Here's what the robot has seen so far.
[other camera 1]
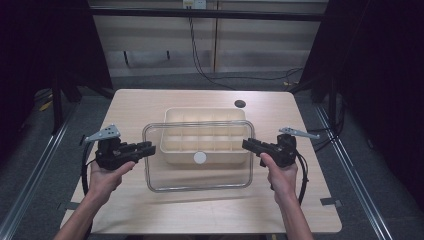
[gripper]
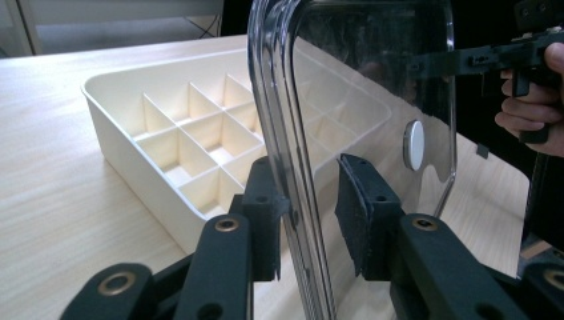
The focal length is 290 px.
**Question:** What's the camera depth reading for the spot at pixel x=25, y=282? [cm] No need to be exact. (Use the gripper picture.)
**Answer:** 20 cm

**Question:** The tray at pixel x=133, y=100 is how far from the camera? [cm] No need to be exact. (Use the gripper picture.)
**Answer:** 30 cm

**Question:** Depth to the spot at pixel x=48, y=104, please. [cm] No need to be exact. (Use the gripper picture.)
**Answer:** 32 cm

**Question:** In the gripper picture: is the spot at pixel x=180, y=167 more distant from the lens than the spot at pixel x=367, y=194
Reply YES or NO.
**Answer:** YES

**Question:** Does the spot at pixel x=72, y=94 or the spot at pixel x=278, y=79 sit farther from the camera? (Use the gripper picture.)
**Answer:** the spot at pixel x=72, y=94

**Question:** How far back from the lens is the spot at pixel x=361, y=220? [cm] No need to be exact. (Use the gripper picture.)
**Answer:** 8 cm

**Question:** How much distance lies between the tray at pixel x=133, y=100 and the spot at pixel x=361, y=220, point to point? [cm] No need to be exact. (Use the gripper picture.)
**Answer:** 29 cm

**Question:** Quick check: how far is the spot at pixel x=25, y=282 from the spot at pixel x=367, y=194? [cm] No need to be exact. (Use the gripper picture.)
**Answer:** 24 cm

